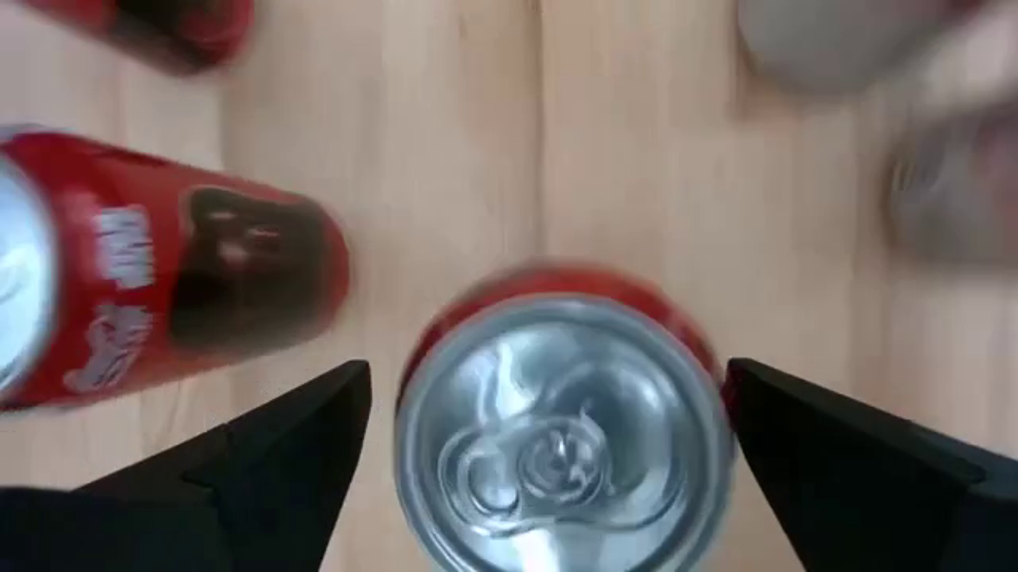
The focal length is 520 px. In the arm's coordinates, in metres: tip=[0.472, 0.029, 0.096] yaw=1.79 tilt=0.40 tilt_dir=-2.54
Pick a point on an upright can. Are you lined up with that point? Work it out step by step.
Upright can: pixel (560, 429)
Where the gripper would land: (554, 376)
Error right in the image ≈ 0.002 m
Error up in the image ≈ -0.006 m
Image right, in the arm's axes = (cos(yaw), sin(yaw)) = (cos(1.79), sin(1.79)) = (-0.217, 0.976)
Image up, in the arm's axes = (-sin(yaw), cos(yaw)) = (-0.976, -0.217)
Move = error right · image right + error up · image up = 0.002 · (-0.217, 0.976) + (-0.006) · (-0.976, -0.217) = (0.005, 0.003) m
Goal = tip + move = (0.472, 0.029) + (0.005, 0.003) = (0.477, 0.032) m
Distance to move = √(0.005² + 0.003²) = 0.006 m
Lined up (within 0.02 m)? 0.006 < 0.02, so yes
